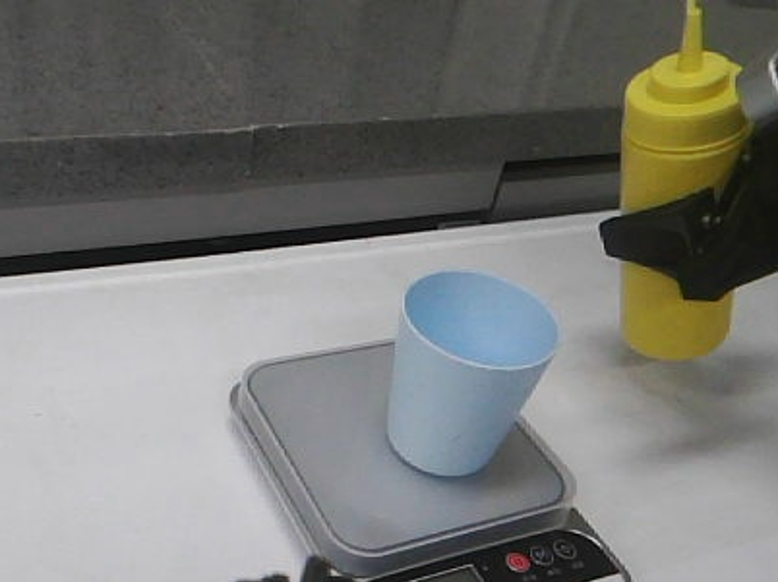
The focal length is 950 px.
Query: Does a tool sliding straight from the cup to the bottle at 684,124 move toward the image's left edge?
Result: No
Query: Horizontally speaking, is the cup between the bottle at 684,124 and the left edge of the image?
Result: Yes
Query: Suppose the photo is turned upside down. Does the cup end up nearer the top than the bottle at 684,124?
Result: Yes
Query: With pixel rows counted downward from the top edge, which has the larger row number, the bottle at 684,124 or the cup?
Result: The cup
